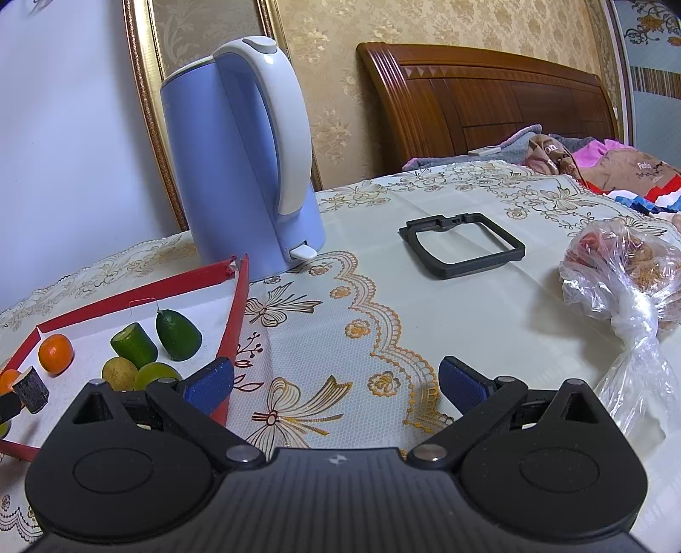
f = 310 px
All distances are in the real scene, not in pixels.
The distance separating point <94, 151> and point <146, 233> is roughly 31.8 centimetres.
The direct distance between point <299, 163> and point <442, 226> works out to 16.9 centimetres.
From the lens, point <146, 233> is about 84.1 centimetres away.
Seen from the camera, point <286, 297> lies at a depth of 27.7 centimetres.
